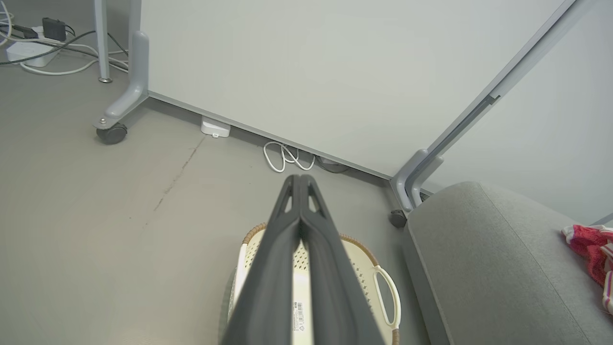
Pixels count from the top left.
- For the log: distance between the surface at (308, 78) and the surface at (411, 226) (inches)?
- 21.0 in
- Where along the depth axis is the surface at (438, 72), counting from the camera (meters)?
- 0.679 m
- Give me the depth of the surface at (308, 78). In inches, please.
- 27.2 in
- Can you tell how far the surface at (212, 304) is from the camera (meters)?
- 0.459 m
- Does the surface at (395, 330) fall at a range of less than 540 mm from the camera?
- yes
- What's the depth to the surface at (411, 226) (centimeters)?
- 69.1 cm
